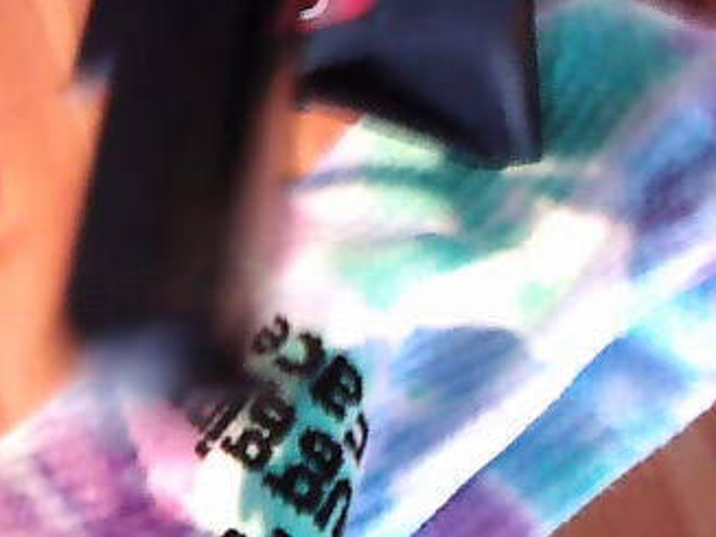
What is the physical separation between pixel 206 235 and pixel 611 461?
0.12 metres

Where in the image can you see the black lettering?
(333, 382)

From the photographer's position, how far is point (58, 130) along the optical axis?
0.768 feet

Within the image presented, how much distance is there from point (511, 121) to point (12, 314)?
0.13m

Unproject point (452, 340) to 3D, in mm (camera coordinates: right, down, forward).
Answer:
(16, 13, 174)

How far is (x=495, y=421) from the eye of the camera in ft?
0.56

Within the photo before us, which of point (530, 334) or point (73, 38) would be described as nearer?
point (530, 334)

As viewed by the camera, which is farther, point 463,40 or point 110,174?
point 463,40

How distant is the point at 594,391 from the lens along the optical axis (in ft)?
0.57

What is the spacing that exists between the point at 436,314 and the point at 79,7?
0.12 m

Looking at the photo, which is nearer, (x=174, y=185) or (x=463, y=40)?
(x=174, y=185)

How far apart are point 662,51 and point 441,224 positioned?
0.150 feet

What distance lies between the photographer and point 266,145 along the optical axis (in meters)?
0.08

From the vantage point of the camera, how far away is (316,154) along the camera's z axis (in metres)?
0.21

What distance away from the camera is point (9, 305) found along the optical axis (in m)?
0.23

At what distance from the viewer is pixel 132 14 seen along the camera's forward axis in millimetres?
87

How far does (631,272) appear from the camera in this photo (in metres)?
0.17

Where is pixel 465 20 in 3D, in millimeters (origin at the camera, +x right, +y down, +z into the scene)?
(15, -35, 148)
